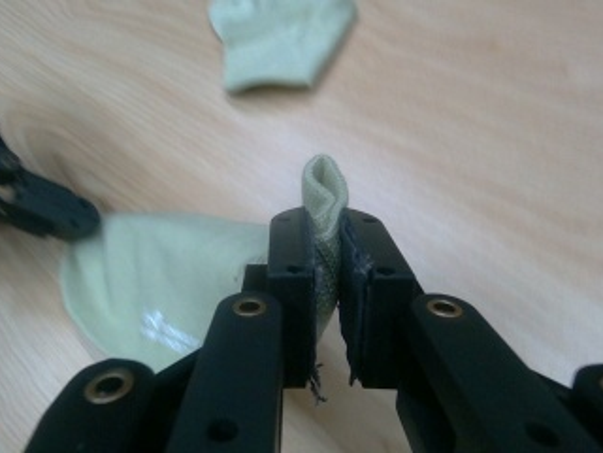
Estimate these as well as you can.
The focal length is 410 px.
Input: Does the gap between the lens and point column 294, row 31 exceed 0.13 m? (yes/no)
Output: yes
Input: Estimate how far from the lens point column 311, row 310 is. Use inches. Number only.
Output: 3
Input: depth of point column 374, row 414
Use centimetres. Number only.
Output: 16
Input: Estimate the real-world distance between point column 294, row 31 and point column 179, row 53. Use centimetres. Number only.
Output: 8
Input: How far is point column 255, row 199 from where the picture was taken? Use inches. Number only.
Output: 9
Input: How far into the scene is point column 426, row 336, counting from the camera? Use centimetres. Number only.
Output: 7
